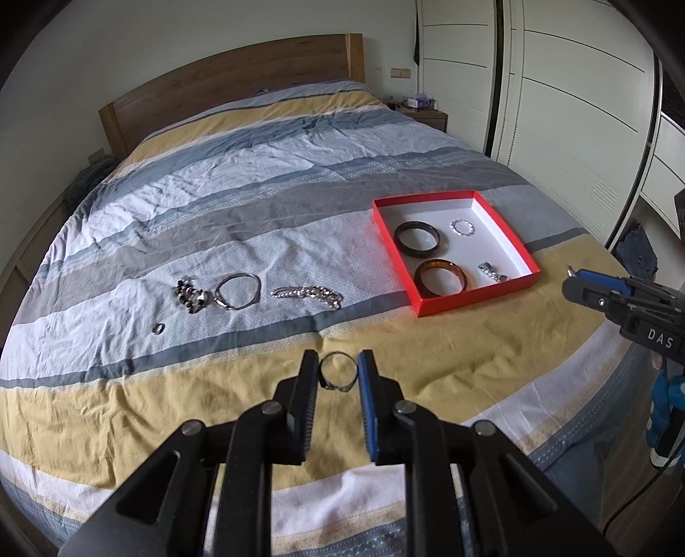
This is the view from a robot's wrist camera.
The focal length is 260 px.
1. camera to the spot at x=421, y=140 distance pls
738 mm
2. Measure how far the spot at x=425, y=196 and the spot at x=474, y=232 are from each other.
105 mm
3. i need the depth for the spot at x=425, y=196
415 mm
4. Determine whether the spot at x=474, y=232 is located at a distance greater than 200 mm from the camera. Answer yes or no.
yes
